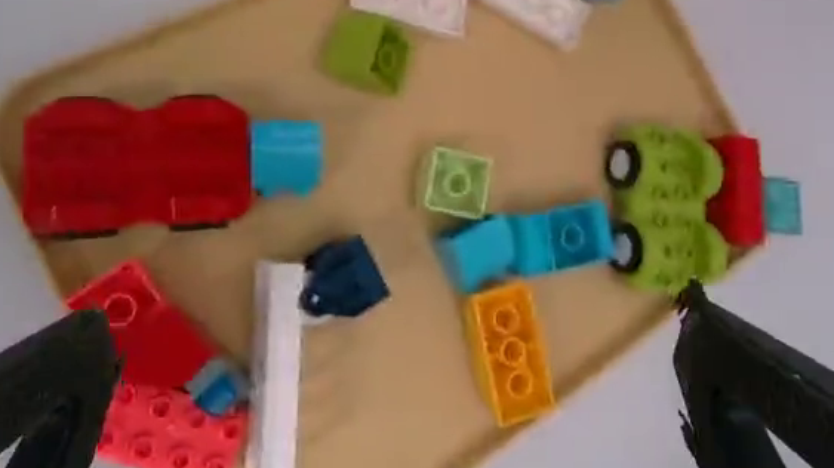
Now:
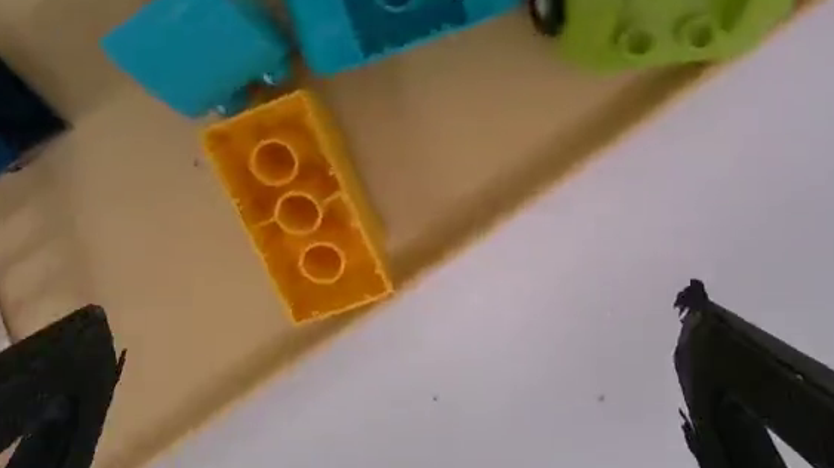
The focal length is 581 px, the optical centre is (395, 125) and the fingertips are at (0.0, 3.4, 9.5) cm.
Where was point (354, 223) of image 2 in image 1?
[540, 361]
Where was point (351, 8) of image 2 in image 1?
[553, 243]
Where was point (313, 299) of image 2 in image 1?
[512, 409]
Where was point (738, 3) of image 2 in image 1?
[704, 268]
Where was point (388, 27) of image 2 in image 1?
[564, 257]
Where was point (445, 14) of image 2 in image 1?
[589, 254]
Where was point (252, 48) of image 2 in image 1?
[507, 256]
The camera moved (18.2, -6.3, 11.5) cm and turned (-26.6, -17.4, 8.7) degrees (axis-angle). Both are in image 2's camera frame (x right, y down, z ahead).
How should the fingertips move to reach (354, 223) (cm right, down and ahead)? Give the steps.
In image 1: (540, 361)
Lens distortion: small
Without the rotation = (540, 361) rotated by (26.6, 17.4, -8.7) degrees = (750, 50)
Parallax in x = 750 − 354 = 396 px
Pixels from centre = 750 − 395 = 355 px
Depth = (focal length × move right − pixels from centre × move ahead) / parallax = (581 × 18.2 − 355 × 11.5) / 396 = (10574.2 − 4082.5) / 396 = 6491.7 / 396 = 16.4 cm
Right of the camera = (x − centre x) × depth / focal length = (354 − 395) × 16.4 / 581 = -1.2 cm
Down from the camera = (y − centre y) × depth / focal length = (223 − 125) × 16.4 / 581 = 2.8 cm
From the fingertips = (right, down, depth) − fingertips = (-1.2, 2.8, 16.4) − (0.0, 3.4, 9.5) = (-1.2, -0.6, 6.9) cm
Between the fingers? no
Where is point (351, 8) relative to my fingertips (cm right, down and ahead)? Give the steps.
In image 1: (553, 243)
Lens distortion: small
Without the rotation = (553, 243) rotated by (26.6, 17.4, -8.7) degrees = (774, -82)
Parallax in x = 774 − 351 = 423 px
Pixels from centre = 774 − 395 = 379 px
Depth = (focal length × move right − pixels from centre × move ahead) / parallax = (581 × 18.2 − 379 × 11.5) / 423 = (10574.2 − 4358.5) / 423 = 6215.7 / 423 = 14.7 cm
Right of the camera = (x − centre x) × depth / focal length = (351 − 395) × 14.7 / 581 = -1.1 cm
Down from the camera = (y − centre y) × depth / focal length = (8 − 125) × 14.7 / 581 = -3.0 cm
From the fingertips = (right, down, depth) − fingertips = (-1.1, -3.0, 14.7) − (0.0, 3.4, 9.5) = (-1.1, -6.4, 5.2) cm
Between the fingers? no
